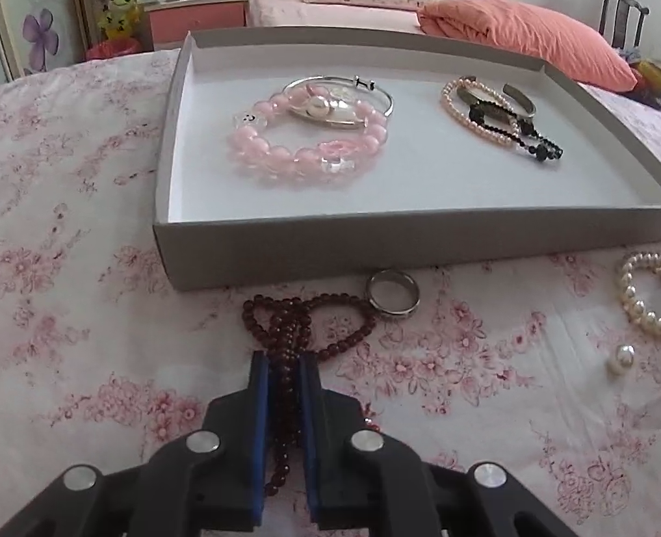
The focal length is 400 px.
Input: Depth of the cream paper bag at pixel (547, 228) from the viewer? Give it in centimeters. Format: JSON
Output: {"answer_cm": null}
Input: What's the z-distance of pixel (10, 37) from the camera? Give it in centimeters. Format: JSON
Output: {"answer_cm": 85.2}
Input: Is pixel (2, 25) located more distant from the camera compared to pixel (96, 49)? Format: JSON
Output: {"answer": false}
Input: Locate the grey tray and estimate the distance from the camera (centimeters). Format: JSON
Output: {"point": [415, 235], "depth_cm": 14.3}
